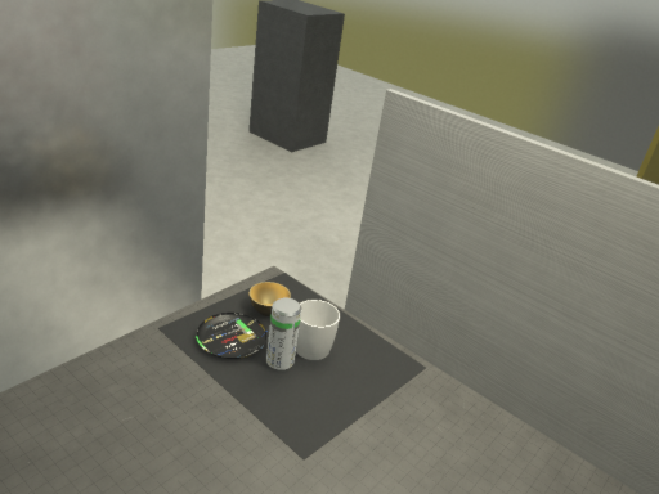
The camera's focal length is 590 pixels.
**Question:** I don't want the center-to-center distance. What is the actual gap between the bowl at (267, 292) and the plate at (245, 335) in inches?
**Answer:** 0.7 inches

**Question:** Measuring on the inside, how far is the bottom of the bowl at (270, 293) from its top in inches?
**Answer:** 1.6 inches

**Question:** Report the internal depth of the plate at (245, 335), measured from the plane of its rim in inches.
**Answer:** 0.4 inches

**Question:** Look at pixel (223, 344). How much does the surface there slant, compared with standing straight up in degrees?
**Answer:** 90 deg

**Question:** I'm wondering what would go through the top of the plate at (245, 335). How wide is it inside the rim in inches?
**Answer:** 5.3 inches

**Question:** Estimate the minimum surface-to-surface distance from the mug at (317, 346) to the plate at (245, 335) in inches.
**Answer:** 1.3 inches

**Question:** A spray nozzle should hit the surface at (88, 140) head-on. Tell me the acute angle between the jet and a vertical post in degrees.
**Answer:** 90 deg

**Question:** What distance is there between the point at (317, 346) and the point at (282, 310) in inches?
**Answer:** 4.8 inches

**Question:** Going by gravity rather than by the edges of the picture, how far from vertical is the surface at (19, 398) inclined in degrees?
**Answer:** 90 deg

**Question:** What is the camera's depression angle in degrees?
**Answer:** 30 deg

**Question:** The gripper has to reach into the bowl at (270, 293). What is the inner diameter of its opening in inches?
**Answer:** 3.2 inches

